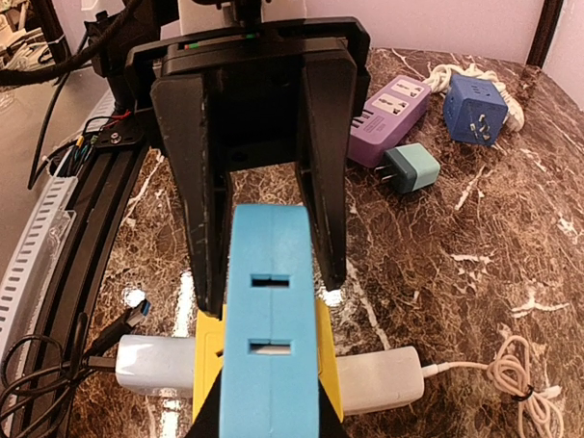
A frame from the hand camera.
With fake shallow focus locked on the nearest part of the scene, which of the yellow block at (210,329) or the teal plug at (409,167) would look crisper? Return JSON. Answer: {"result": "the yellow block"}
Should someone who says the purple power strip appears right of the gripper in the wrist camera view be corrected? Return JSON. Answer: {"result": "no"}
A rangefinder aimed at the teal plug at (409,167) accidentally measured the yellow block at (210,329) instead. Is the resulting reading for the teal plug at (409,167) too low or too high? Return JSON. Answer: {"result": "too low"}
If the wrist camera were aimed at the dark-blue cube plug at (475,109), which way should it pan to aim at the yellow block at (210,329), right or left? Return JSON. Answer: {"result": "left"}
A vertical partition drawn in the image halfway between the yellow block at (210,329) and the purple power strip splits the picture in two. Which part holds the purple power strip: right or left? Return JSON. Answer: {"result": "right"}
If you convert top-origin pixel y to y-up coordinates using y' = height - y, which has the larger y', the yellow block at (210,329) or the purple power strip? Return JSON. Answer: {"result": "the purple power strip"}
